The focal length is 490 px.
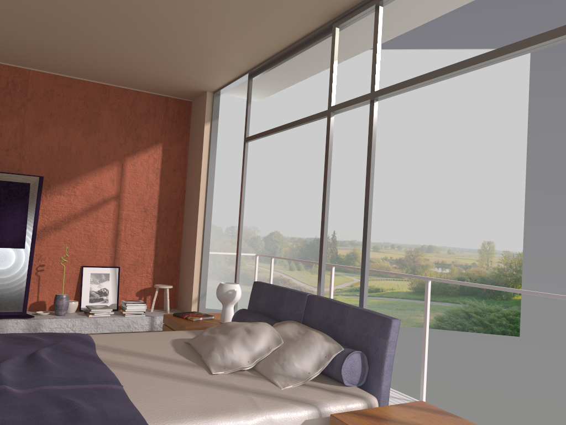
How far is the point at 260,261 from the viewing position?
23.4 m

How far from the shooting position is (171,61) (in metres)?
5.31

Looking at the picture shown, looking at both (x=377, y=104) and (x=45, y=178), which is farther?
(x=45, y=178)

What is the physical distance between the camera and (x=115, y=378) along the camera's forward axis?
2460 mm

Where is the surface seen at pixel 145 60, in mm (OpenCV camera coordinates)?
(-1499, -1655, 5328)

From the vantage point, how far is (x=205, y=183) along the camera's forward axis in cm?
633

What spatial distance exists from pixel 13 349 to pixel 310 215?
67.2 ft

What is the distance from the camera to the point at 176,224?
672 cm

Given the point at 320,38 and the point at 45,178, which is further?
the point at 45,178

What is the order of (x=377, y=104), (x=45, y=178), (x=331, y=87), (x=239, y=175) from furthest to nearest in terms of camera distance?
(x=239, y=175) > (x=45, y=178) > (x=331, y=87) > (x=377, y=104)

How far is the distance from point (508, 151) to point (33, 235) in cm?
2087

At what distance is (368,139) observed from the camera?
11.8 feet

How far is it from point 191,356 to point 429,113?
70.2 feet

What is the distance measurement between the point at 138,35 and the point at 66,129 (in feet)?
6.63

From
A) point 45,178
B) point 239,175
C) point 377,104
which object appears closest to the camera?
point 377,104

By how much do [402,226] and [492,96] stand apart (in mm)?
7071

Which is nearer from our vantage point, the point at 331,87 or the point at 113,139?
the point at 331,87

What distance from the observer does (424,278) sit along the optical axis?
4.00 metres

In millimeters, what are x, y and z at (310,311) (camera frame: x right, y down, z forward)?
(185, 654, 3250)

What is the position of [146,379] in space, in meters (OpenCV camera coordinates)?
(-0.70, 0.85, 2.49)

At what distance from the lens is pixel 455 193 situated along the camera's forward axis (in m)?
22.0

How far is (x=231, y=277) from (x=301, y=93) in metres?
9.44

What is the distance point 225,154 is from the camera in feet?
78.7
